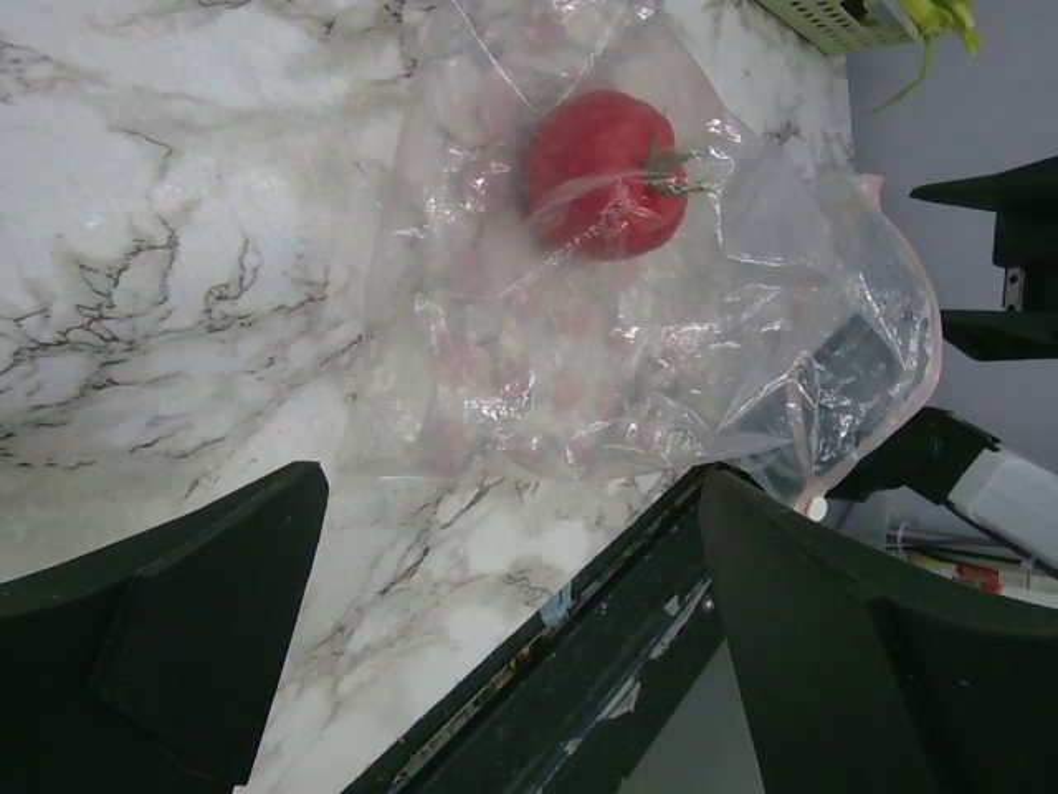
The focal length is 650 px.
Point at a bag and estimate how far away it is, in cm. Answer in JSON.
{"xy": [748, 296], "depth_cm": 29.2}
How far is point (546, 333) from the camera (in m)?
0.344
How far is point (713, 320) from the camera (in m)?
0.293
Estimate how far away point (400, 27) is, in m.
0.270
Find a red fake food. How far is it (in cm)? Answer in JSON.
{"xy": [604, 181], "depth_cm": 28.2}
